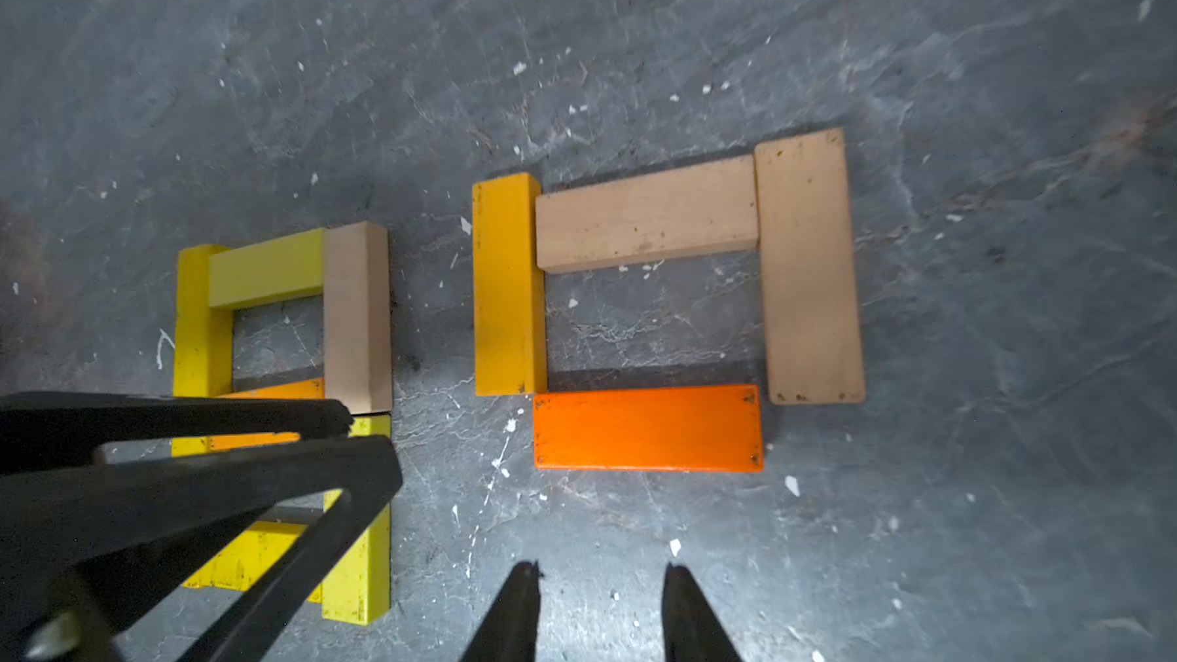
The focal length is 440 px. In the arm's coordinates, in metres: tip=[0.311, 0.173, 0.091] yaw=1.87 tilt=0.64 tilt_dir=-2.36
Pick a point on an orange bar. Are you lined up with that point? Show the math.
Orange bar: at (674, 429)
Spot straight below the gripper: (678, 490)
Error right in the picture ~ 0.001 m
Error up in the picture ~ 0.024 m
Picture right, in the arm's axes = (cos(yaw), sin(yaw)) = (cos(1.87), sin(1.87)) = (-0.295, 0.956)
Picture up, in the arm's axes = (-sin(yaw), cos(yaw)) = (-0.956, -0.295)
Move = error right * picture right + error up * picture up = 0.001 * (-0.295, 0.956) + 0.024 * (-0.956, -0.295) = (-0.023, -0.006) m
Target = tip + move = (0.311, 0.173) + (-0.023, -0.006) = (0.288, 0.167) m
Distance to move = sqrt((-0.023)**2 + (-0.006)**2) = 0.024 m
Lined up (within 0.02 m)? 0.024 >= 0.02, so no
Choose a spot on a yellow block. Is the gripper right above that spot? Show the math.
Yellow block: at (504, 200)
Spot straight below the gripper: (678, 490)
Error right in the picture ~ -0.073 m
Error up in the picture ~ 0.115 m
Picture right, in the arm's axes = (cos(yaw), sin(yaw)) = (cos(1.87), sin(1.87)) = (-0.295, 0.956)
Picture up, in the arm's axes = (-sin(yaw), cos(yaw)) = (-0.956, -0.295)
Move = error right * picture right + error up * picture up = -0.073 * (-0.295, 0.956) + 0.115 * (-0.956, -0.295) = (-0.088, -0.104) m
Target = tip + move = (0.311, 0.173) + (-0.088, -0.104) = (0.223, 0.069) m
Distance to move = sqrt((-0.088)**2 + (-0.104)**2) = 0.136 m
Lined up (within 0.02 m)? 0.136 >= 0.02, so no
